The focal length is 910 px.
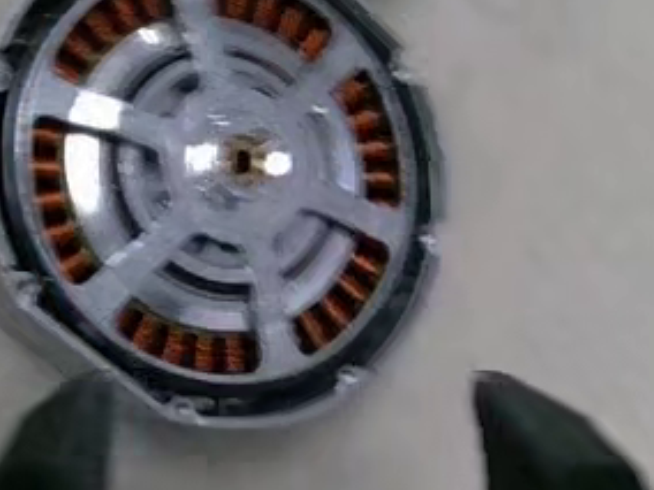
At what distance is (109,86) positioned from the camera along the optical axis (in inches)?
6.14

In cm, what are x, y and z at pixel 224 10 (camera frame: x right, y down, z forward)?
(-1.9, -4.3, 16.8)

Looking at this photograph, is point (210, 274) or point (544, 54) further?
point (544, 54)

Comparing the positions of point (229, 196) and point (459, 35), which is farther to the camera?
point (459, 35)

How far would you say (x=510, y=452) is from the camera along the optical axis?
0.09 metres

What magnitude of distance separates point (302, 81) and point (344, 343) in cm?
5.0

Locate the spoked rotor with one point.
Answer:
(245,155)

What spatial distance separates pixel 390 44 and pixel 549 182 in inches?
2.55

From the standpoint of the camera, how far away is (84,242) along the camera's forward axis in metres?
0.15

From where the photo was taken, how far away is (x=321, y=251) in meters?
0.17

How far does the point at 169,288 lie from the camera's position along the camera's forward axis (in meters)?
0.16

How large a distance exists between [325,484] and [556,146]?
0.343 feet

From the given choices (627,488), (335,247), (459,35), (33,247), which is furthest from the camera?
(459,35)

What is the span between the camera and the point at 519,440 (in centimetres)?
9.1

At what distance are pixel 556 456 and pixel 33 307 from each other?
0.291ft

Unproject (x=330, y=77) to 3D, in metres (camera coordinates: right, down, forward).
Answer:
(0.000, -0.032, 0.178)

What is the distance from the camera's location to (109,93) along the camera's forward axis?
156 mm

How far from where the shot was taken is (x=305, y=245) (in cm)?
17.3
